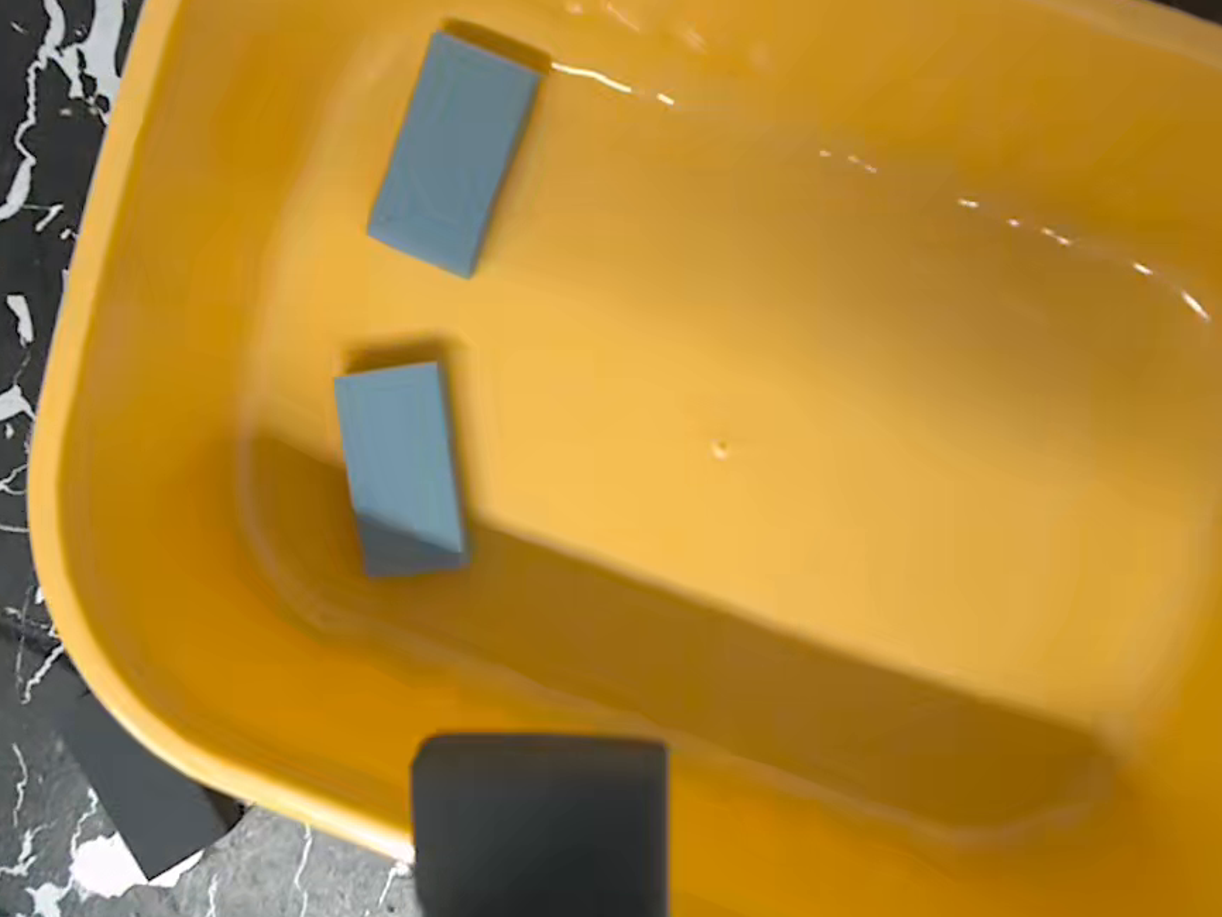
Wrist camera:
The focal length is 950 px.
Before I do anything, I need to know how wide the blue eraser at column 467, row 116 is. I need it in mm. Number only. 24
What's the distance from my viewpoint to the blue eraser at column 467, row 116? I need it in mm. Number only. 207
